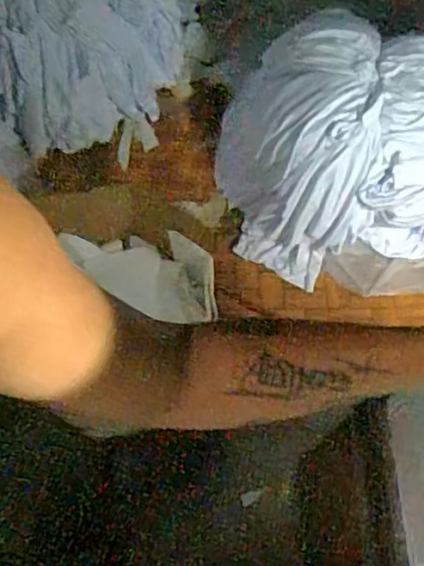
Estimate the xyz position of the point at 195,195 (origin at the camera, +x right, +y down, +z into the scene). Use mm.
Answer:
(-45, -246, 1698)

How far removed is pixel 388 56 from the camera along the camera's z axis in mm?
1410

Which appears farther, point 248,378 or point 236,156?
point 236,156

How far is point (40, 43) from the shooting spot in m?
1.467

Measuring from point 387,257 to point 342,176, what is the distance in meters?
0.313

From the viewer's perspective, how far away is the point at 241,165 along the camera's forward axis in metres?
1.655

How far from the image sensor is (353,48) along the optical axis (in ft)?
4.824

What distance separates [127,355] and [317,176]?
1.136m

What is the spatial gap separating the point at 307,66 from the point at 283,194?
35.3 cm

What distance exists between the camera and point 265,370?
41.0cm

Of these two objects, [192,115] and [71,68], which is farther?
[192,115]

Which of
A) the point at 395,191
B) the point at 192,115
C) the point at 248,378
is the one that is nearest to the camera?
the point at 248,378

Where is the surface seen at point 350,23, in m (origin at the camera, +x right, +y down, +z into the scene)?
(0.352, -0.658, 1.520)

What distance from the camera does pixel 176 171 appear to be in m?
1.733

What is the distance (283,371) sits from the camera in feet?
1.340

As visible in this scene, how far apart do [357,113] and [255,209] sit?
1.174 feet

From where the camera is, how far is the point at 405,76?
4.618ft

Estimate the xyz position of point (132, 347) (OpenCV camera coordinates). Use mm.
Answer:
(-55, 44, 415)

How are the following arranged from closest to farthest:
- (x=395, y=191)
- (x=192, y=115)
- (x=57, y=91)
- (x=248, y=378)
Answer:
(x=248, y=378) < (x=395, y=191) < (x=57, y=91) < (x=192, y=115)

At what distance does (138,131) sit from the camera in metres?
1.750

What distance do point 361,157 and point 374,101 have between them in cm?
13.0

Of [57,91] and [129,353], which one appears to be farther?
[57,91]

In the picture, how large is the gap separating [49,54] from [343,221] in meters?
0.835
